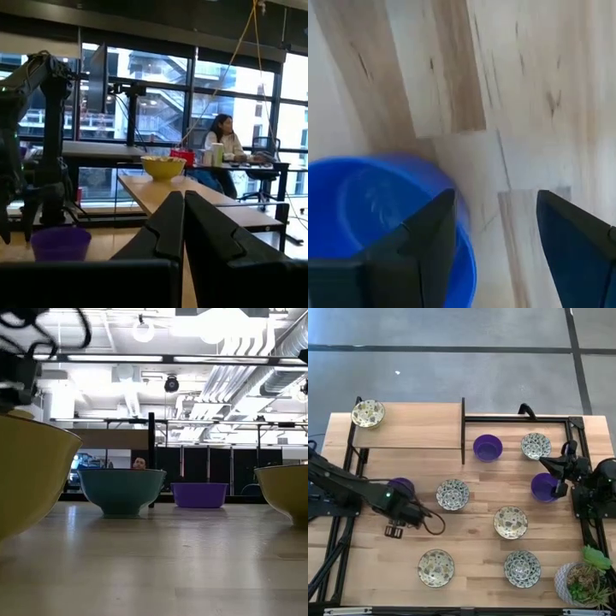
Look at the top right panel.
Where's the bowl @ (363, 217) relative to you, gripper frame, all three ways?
left: 3.5 inches / down: 2.0 inches / forward: 2.8 inches
